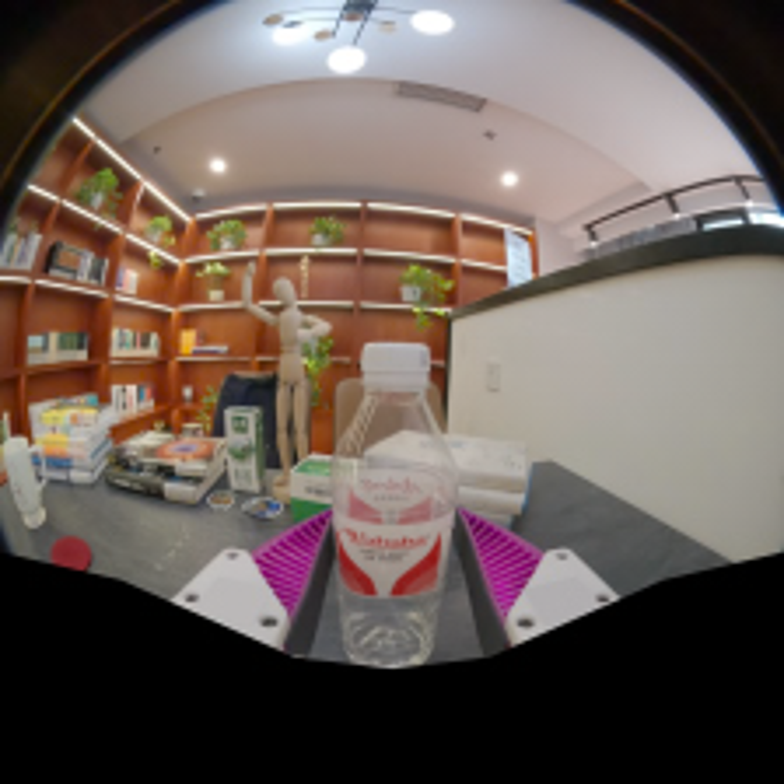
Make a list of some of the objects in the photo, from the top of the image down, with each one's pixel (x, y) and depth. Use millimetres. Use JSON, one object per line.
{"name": "green potted plant", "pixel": [327, 232], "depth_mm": 2121}
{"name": "green potted plant", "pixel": [229, 236], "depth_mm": 2002}
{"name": "green potted plant", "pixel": [215, 274], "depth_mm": 2110}
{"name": "wooden bookshelf", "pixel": [169, 316], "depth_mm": 2156}
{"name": "wooden mannequin figure", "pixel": [295, 327], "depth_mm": 412}
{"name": "green potted plant", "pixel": [316, 355], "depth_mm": 2189}
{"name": "green and white box", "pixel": [243, 428], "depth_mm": 419}
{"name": "white plastic bottle", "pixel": [393, 474], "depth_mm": 122}
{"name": "stacked book", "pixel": [491, 474], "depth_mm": 366}
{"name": "green and white box", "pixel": [313, 477], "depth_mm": 351}

